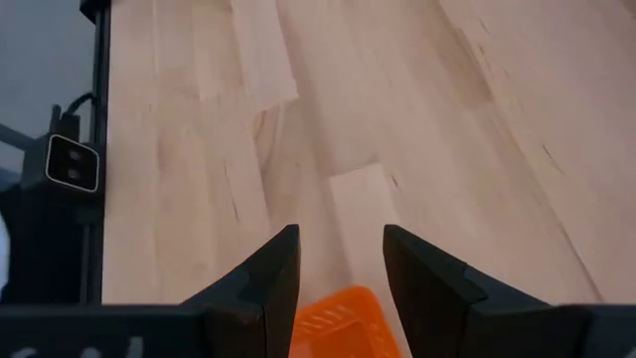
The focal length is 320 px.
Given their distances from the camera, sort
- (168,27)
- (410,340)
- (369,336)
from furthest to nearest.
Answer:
(168,27) → (369,336) → (410,340)

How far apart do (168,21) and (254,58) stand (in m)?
0.132

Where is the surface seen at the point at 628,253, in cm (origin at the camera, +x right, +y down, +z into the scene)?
(18.0, 4.2, 18.3)

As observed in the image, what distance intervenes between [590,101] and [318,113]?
0.625ft

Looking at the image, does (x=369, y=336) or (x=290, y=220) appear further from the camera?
(x=290, y=220)

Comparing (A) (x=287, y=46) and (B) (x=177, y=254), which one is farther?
(A) (x=287, y=46)

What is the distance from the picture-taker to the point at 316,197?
239mm

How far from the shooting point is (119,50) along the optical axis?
0.356 meters

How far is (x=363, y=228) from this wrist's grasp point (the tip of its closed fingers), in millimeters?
117

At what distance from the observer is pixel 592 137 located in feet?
0.684

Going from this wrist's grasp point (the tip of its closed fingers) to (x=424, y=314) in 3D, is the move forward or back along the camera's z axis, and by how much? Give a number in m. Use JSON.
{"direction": "back", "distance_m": 0.033}

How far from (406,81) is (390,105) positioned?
26mm

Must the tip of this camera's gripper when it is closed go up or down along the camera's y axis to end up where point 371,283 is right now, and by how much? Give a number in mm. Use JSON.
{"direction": "down", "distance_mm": 49}

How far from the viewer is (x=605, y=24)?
23.3 cm

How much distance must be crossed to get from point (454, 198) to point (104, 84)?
36.1 cm

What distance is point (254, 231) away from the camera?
0.241 metres

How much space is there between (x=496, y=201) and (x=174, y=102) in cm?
28.5

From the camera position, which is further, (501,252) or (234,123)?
(234,123)

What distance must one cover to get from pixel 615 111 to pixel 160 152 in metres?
0.347

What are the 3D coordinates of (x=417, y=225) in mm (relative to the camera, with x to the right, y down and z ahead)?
(69, 30, 215)

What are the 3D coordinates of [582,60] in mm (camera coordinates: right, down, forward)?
(191, -86, 228)

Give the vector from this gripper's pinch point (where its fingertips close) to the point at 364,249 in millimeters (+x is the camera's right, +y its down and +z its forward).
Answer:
(23, 28, 109)

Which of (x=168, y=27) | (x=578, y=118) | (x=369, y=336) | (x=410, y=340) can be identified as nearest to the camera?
(x=410, y=340)

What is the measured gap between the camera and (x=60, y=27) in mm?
398

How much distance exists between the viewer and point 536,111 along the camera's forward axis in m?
0.223

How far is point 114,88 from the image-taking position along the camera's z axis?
336 mm

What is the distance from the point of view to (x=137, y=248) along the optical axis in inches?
10.23
